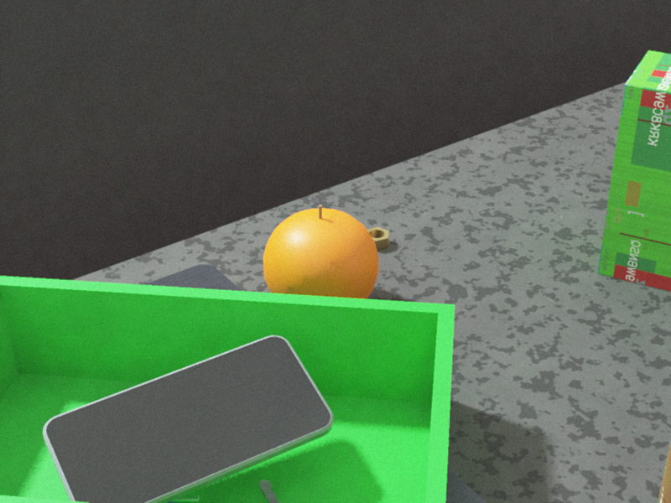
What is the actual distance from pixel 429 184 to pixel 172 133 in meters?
0.334

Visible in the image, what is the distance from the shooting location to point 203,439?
2.011 feet

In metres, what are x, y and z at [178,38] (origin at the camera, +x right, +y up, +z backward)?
(-0.162, 0.220, -1.121)

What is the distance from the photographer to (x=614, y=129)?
105.8cm

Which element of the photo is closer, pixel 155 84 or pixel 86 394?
pixel 86 394

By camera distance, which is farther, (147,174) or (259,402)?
(147,174)

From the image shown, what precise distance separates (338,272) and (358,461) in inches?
5.57

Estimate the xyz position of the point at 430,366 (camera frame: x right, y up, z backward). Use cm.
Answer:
(6.1, -7.3, -69.1)

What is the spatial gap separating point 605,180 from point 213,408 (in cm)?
48.8

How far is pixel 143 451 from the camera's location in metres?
0.604

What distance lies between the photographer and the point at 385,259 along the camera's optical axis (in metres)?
0.861

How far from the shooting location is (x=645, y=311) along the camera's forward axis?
2.621ft

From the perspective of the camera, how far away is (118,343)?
0.711 meters

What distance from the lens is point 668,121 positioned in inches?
29.76

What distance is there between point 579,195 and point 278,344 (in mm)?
392

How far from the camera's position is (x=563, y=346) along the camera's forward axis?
2.504ft

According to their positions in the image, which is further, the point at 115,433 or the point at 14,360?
the point at 14,360

